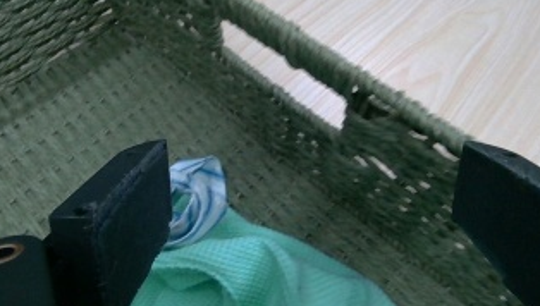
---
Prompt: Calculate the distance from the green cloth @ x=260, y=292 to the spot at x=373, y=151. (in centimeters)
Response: 8.0 centimeters.

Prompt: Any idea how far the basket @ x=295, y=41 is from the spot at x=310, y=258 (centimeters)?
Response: 11.6 centimeters.

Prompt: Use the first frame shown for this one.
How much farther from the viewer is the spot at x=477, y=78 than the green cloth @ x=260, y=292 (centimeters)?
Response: 10.9 centimeters.

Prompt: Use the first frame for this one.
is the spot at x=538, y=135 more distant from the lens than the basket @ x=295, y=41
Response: Yes.

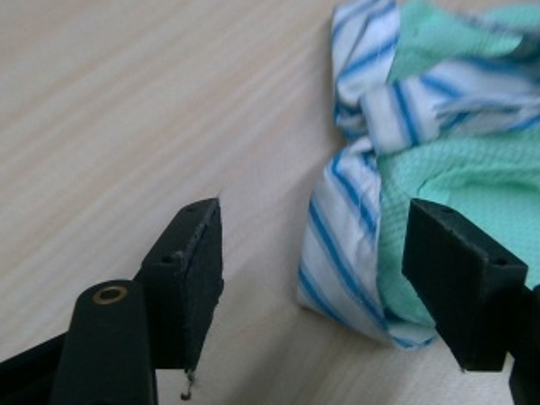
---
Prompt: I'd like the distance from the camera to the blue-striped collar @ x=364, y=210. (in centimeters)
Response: 11.1 centimeters.

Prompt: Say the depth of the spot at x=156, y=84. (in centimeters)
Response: 15.8 centimeters.

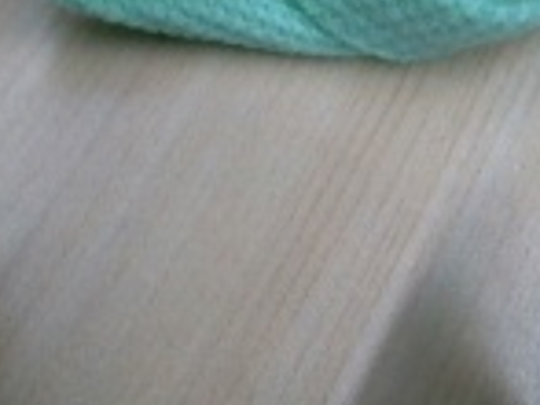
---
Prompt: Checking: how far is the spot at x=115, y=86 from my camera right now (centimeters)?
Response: 12.2 centimeters.

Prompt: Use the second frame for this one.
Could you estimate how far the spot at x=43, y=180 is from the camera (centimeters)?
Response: 14.2 centimeters.

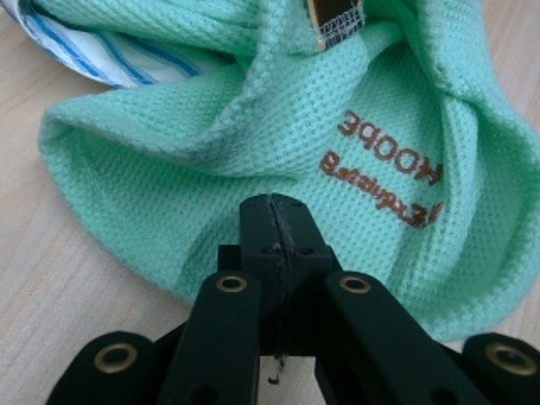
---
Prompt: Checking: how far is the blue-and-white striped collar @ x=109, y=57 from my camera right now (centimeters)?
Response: 10.5 centimeters.

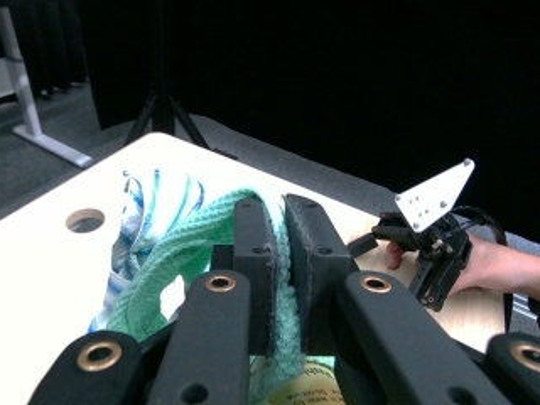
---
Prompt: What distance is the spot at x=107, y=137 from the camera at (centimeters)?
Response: 181.6 centimeters.

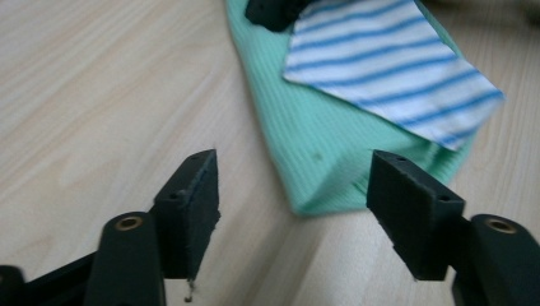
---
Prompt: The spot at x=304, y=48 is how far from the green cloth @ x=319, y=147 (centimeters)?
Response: 6.4 centimeters.

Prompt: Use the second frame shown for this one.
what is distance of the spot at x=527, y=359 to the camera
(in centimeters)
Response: 6.3 centimeters.

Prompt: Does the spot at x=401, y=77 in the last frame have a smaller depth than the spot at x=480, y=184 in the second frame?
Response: No.

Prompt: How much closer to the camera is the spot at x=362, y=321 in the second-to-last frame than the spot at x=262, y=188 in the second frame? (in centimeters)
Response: 7.2 centimeters.

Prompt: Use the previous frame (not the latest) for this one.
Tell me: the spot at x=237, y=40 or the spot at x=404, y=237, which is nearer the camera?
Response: The spot at x=404, y=237.

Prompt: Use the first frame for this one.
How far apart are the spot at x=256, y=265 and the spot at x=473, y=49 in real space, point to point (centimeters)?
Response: 25.1 centimeters.

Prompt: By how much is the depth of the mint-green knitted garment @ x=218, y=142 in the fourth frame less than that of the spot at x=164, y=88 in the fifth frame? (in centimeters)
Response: 144.4 centimeters.

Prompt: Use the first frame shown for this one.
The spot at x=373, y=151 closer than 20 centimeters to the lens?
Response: Yes.

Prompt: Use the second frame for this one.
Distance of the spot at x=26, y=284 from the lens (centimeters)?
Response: 12.7 centimeters.

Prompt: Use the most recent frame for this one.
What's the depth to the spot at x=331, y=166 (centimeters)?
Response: 12.7 centimeters.

